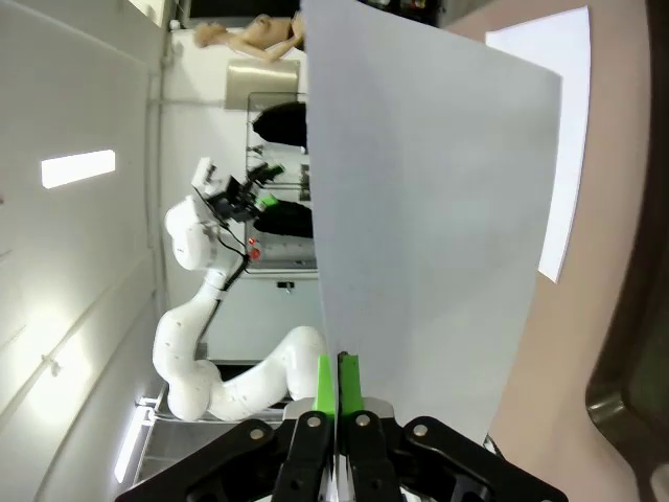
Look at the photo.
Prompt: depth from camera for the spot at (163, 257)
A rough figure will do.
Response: About 431 centimetres

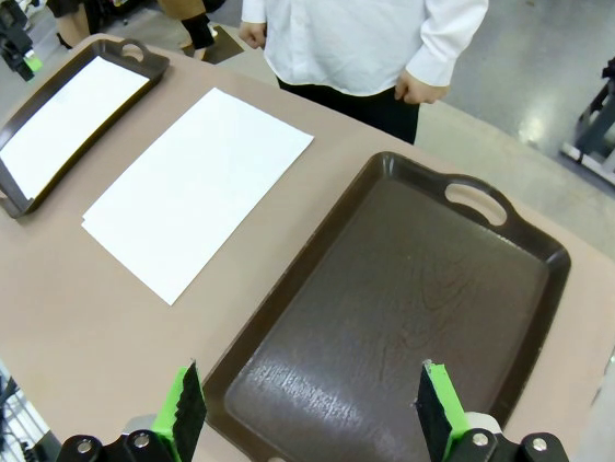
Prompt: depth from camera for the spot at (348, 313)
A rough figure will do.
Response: About 43 centimetres

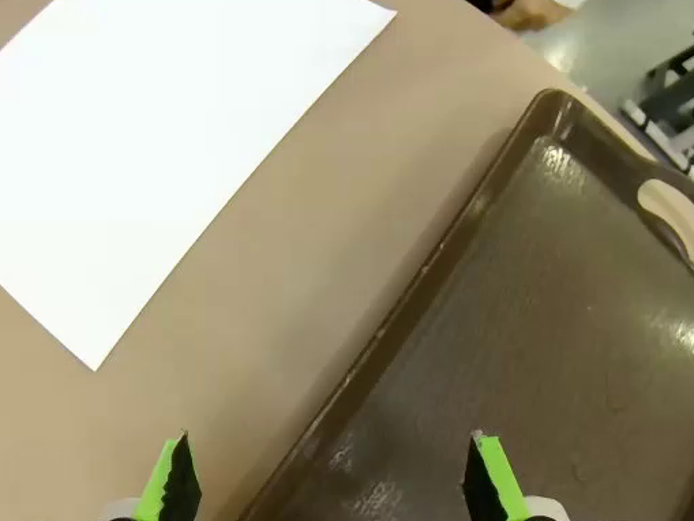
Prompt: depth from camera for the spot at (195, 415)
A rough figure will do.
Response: About 23 centimetres

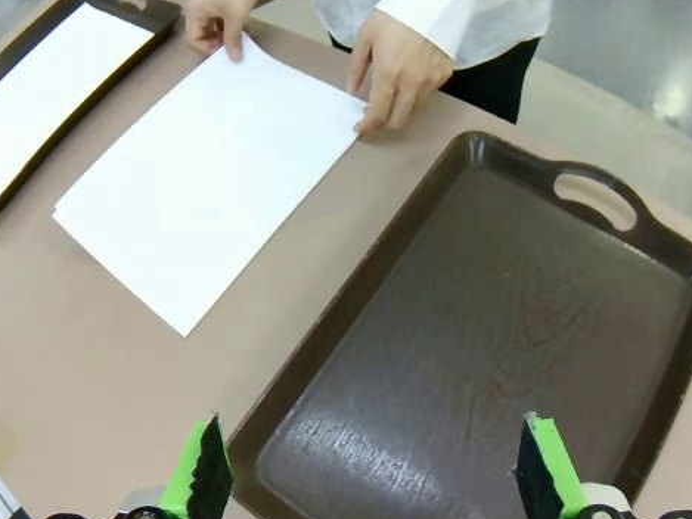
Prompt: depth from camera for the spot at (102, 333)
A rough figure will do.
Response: About 52 centimetres

